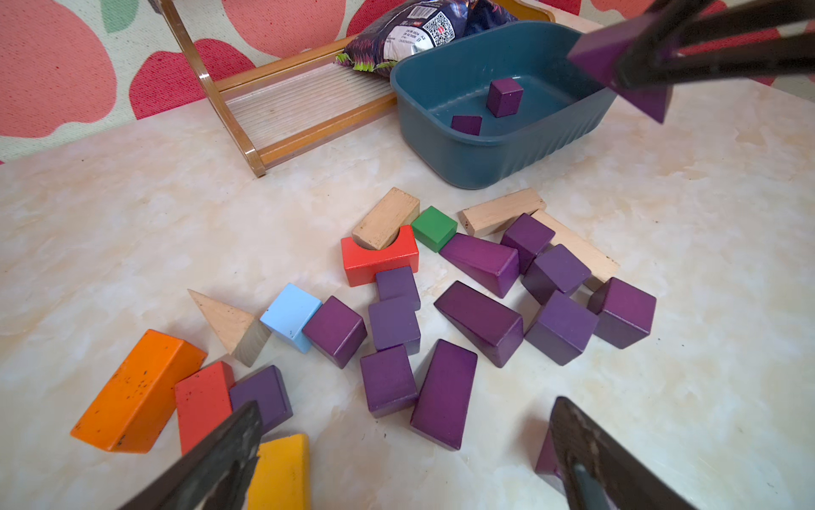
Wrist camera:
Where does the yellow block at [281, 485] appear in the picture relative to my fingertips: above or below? below
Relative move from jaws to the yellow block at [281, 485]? 6.4 centimetres to the left, 8.6 centimetres down, 2.0 centimetres forward
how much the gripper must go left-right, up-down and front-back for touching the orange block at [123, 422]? 15.5 centimetres to the left, 6.4 centimetres down, 3.9 centimetres forward
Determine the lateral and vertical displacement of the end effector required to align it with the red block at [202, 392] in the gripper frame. 12.5 centimetres to the left, 6.7 centimetres down
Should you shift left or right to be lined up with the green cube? right
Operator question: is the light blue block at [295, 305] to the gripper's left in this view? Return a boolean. true
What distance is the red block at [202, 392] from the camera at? about 17.8 centimetres
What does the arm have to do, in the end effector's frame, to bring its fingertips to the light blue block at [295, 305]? 7.3 centimetres to the left, 3.2 centimetres down, 9.5 centimetres forward
